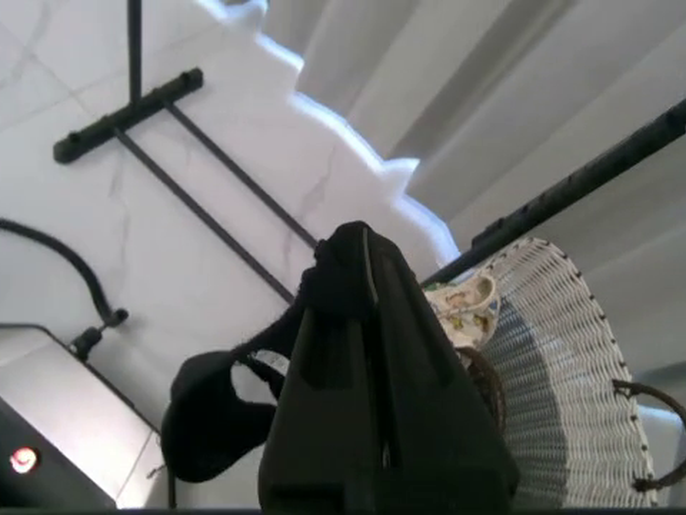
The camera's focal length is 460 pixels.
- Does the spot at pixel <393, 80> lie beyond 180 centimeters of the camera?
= no
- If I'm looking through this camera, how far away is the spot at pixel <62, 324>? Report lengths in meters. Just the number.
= 0.824
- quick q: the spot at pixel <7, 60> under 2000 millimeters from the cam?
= yes
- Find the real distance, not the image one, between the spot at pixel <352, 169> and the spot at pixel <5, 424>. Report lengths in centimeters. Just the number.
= 92.9
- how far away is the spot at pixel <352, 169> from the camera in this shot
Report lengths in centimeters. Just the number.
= 123.0
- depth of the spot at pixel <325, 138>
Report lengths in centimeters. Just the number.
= 123.1
